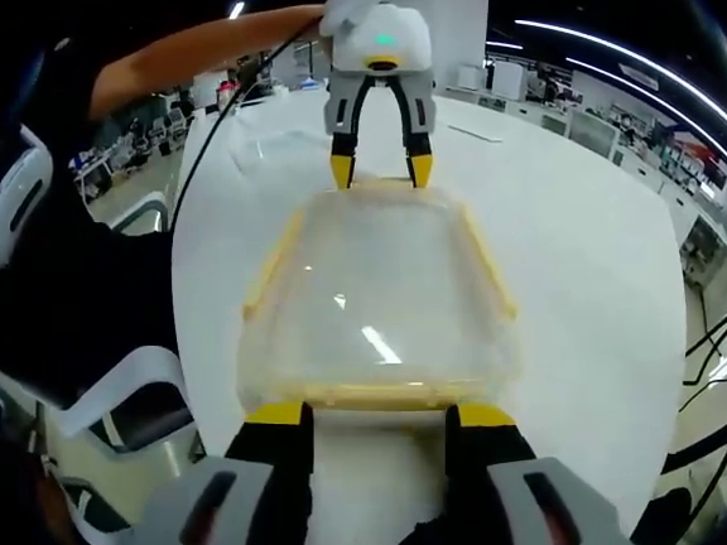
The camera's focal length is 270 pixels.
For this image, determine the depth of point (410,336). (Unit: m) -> 0.148 metres
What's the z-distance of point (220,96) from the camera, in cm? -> 91.8 centimetres
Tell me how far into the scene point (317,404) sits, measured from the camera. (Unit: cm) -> 11.6 centimetres
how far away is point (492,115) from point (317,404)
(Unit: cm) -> 105.7 centimetres
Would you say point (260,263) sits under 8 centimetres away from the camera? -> No
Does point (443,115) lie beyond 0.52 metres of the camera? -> Yes
